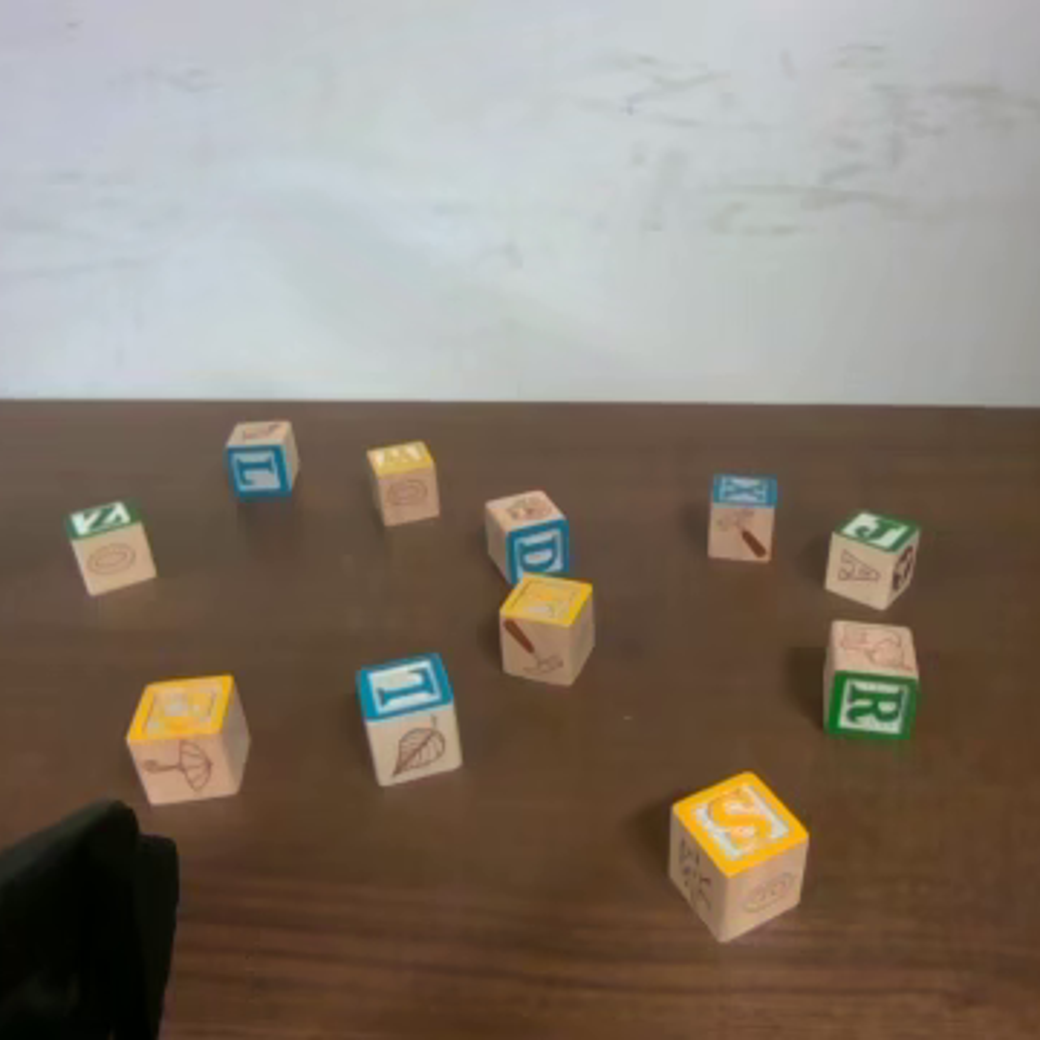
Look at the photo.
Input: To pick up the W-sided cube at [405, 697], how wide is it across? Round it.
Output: 3 cm.
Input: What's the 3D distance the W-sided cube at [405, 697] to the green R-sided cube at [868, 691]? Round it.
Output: 16 cm.
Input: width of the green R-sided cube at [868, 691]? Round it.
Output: 3 cm.
